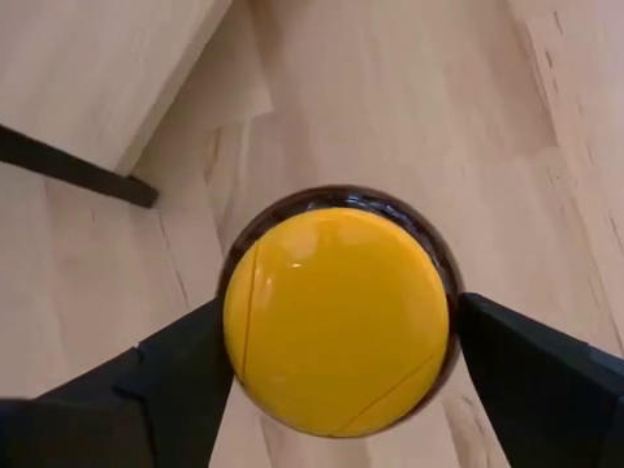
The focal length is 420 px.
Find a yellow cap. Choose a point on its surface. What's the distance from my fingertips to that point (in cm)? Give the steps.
Where the fingertips would meet: at (355, 308), depth ≈ 10.9 cm
Yellow cap: at (336, 299), depth ≈ 8.3 cm
Ahead = object depth - fingertip depth = 8.3 - 10.9 = -2.6 cm
Right of the fingertips ≈ -0.6 cm
Down from the fingertips ≈ -0.6 cm
Total distance = √(ahead² + right² + down²) = √((-2.6)² + (-0.6)² + (-0.6)²) = 2.7 cm
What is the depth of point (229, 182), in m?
0.225
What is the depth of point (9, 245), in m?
0.233
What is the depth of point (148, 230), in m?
0.226
